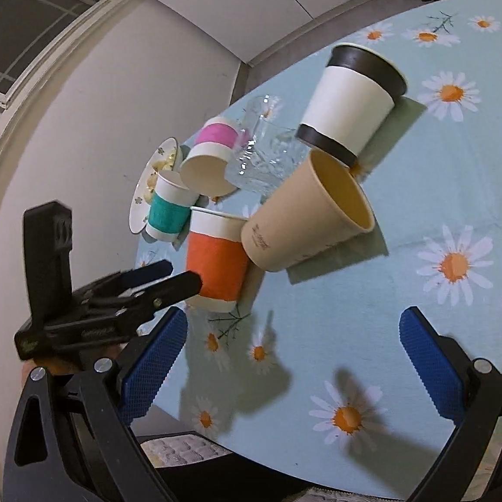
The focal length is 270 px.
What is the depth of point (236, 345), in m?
0.254
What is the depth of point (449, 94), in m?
0.177
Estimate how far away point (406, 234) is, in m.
0.179
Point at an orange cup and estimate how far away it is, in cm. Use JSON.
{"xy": [218, 257], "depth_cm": 22.7}
